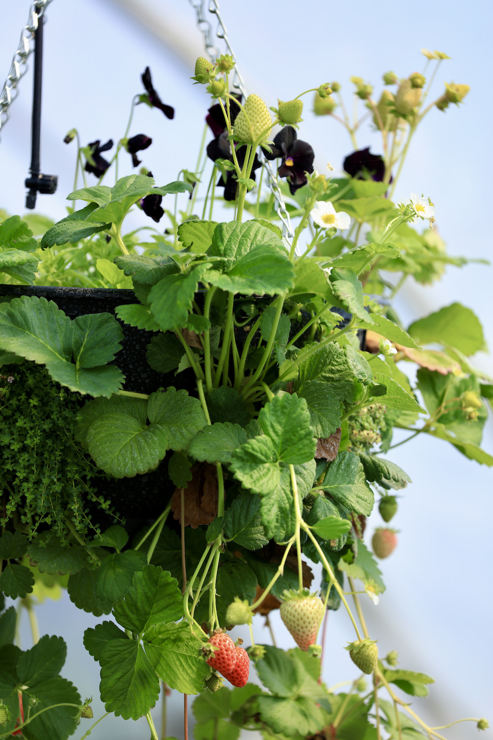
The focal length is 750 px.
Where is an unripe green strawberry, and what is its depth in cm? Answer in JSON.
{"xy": [302, 616], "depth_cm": 36.1}
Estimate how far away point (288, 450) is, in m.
0.376
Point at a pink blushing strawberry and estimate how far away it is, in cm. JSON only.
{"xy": [223, 652], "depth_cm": 37.6}
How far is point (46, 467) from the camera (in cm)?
41.8
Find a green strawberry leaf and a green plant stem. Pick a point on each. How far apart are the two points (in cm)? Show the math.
Green strawberry leaf: pixel (127, 679), depth ~ 40.3 cm
Green plant stem: pixel (298, 528), depth ~ 36.9 cm
Gap across the image ~ 12.6 cm
Depth gap = 40.3 - 36.9 = 3.4 cm
Total distance = sqrt(gap across the image**2 + depth gap**2) = sqrt(12.6**2 + 3.4**2) = 13.1 cm
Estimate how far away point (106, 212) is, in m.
0.418
